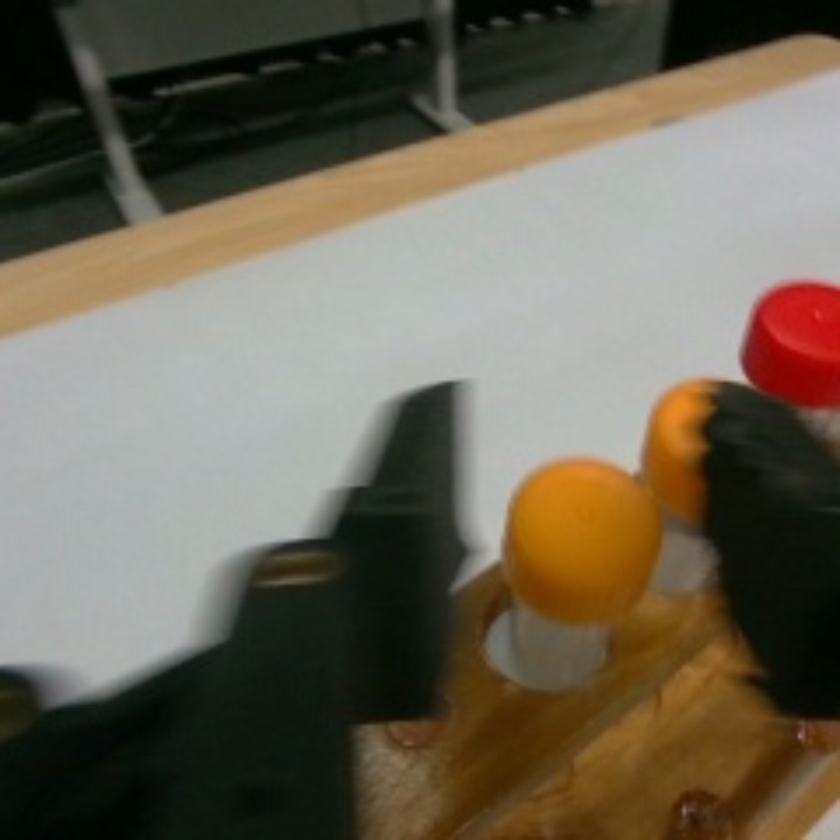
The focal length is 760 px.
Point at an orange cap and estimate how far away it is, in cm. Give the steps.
Location: (582, 526)
Edge pixels: (582, 460), (582, 621)
Span in the image = 621 - 460 = 161 px
Actual span ~ 2.4 cm
Depth = focal length * actual span / span in the image = 760 * 2.4 / 161 = 11.3 cm
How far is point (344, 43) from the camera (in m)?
2.13
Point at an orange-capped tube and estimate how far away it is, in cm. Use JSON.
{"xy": [680, 411], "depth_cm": 10.0}
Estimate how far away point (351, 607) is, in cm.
6.7
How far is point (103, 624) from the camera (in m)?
0.23
